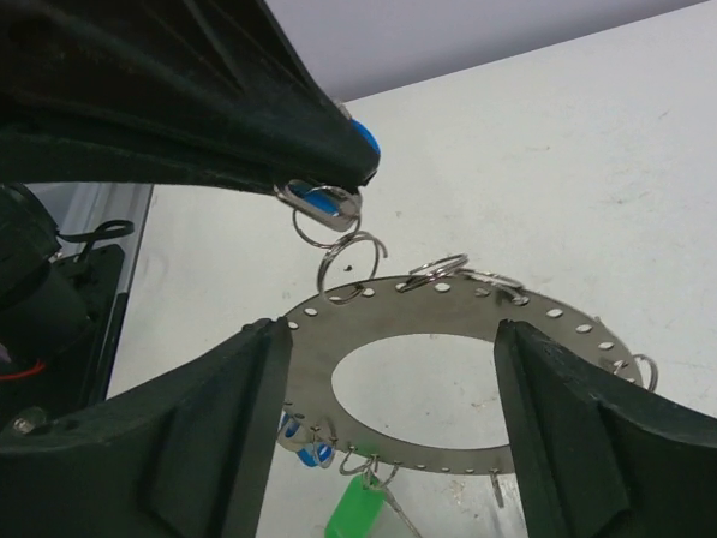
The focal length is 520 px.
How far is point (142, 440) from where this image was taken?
2.75 inches

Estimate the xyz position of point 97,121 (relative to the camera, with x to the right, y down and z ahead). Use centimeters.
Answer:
(-5.4, -3.1, 11.3)

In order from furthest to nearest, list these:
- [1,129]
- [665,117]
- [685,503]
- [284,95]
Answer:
1. [665,117]
2. [284,95]
3. [1,129]
4. [685,503]

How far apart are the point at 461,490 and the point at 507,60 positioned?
1.656ft

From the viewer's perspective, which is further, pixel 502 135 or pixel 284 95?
pixel 502 135

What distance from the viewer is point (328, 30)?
584mm

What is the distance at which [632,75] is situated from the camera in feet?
1.705

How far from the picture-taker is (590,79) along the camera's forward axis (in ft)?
1.751

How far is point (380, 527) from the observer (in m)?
0.278

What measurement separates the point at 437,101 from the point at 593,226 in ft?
0.841

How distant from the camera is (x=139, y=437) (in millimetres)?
70

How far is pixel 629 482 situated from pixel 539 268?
1.072 ft

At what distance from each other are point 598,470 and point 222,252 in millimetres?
434

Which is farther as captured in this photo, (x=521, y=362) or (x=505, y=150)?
(x=505, y=150)

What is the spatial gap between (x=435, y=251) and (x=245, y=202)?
0.211m

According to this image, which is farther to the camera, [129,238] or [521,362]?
[129,238]

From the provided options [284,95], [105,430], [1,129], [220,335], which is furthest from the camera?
[220,335]

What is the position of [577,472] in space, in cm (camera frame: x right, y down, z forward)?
(3.6, 3.4, 8.3)

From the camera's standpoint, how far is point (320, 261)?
0.436 metres

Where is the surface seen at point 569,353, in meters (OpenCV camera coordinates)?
(0.045, 0.018, 0.108)

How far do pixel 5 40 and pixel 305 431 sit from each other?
0.155 m

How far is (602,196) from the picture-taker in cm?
40.9

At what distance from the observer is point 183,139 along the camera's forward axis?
11.8cm
